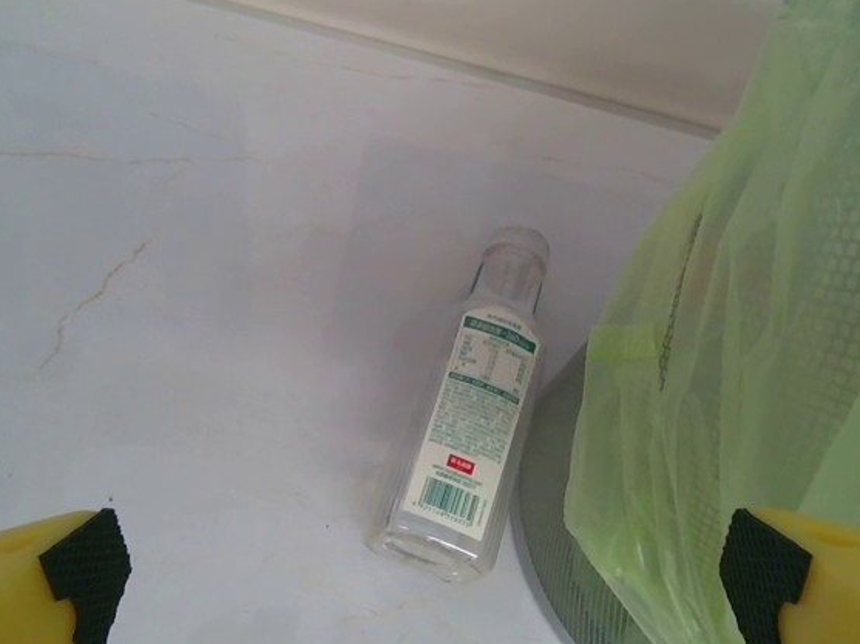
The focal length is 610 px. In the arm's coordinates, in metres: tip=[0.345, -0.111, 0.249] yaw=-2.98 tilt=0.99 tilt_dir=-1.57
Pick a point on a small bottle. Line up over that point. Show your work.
Small bottle: pixel (468, 408)
Where the gripper would land: (304, 619)
Gap right in the picture ≈ 0.066 m
Gap up in the picture ≈ 0.088 m
Picture right, in the arm's axes = (cos(yaw), sin(yaw)) = (cos(-2.98), sin(-2.98)) = (-0.987, -0.161)
Picture up, in the arm's axes = (-sin(yaw), cos(yaw)) = (0.161, -0.987)
Move = gap right × picture right + gap up × picture up = 0.066 × (-0.987, -0.161) + 0.088 × (0.161, -0.987) = (-0.051, -0.097) m
Target = tip + move = (0.345, -0.111) + (-0.051, -0.097) = (0.294, -0.208) m
Distance to move = √((-0.051)² + (-0.097)²) = 0.110 m
Lined up before moving (within 0.02 m)? 0.110 ≥ 0.02, so no
